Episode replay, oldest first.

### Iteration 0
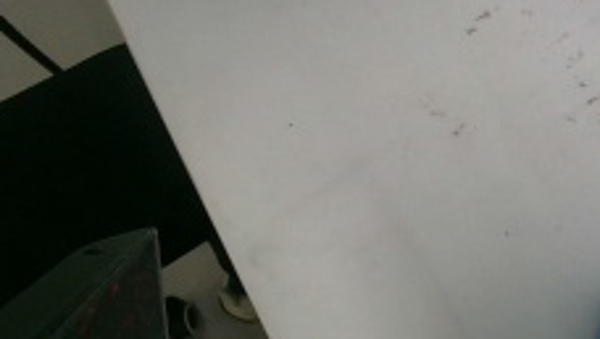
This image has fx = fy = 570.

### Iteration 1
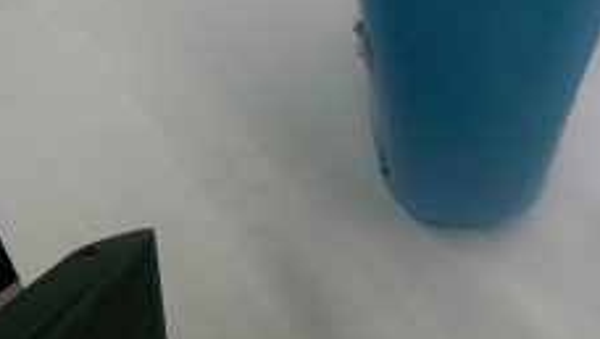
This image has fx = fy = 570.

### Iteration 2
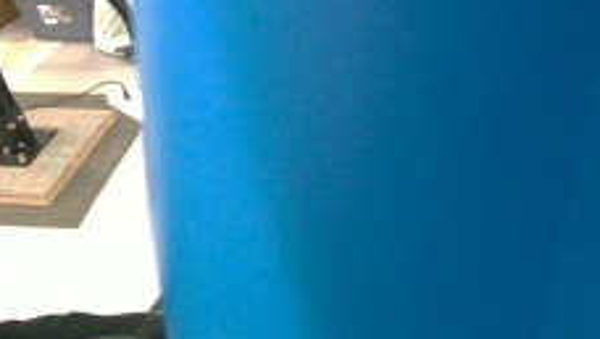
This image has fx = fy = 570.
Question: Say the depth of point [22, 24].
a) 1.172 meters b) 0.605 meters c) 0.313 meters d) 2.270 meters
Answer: d

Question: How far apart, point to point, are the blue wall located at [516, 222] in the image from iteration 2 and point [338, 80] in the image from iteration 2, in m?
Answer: 0.017 meters

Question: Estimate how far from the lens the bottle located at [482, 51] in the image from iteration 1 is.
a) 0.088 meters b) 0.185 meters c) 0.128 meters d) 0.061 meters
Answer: a

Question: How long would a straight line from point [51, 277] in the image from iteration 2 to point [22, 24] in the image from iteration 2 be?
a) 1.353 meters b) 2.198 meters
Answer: a

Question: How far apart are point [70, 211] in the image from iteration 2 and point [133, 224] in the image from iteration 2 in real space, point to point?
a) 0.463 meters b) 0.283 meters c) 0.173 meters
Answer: c

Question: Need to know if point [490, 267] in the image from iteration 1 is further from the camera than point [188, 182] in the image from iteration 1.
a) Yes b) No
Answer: b

